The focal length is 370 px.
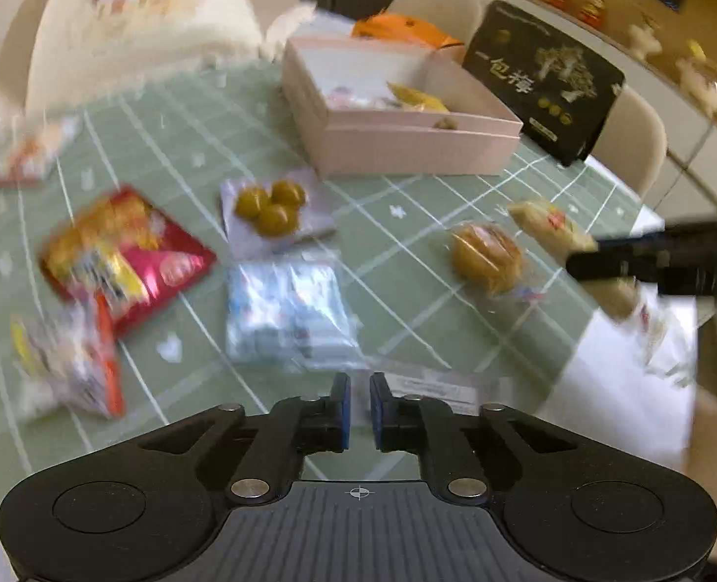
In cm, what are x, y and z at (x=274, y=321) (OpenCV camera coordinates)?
(-4.4, 1.6, 18.9)

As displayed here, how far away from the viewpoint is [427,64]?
1.335 feet

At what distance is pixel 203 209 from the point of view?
9.78 inches

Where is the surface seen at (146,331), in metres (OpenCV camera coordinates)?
(-0.122, 0.023, 0.186)

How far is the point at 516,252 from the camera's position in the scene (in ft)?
0.843

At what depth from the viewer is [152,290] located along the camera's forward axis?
0.618ft

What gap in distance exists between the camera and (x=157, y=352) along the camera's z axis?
0.594 ft

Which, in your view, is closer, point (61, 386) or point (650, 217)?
point (61, 386)

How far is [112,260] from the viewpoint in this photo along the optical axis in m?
0.187

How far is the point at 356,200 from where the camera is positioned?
11.07 inches

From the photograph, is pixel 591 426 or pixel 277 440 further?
pixel 591 426

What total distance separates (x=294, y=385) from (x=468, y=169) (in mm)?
258

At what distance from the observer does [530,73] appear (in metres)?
0.394

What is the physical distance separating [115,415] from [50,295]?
105 millimetres

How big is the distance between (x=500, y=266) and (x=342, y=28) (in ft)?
2.100

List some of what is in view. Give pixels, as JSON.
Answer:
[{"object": "clear biscuit packet", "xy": [435, 386]}]

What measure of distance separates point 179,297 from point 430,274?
0.165 metres

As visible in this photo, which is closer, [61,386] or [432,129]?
[61,386]
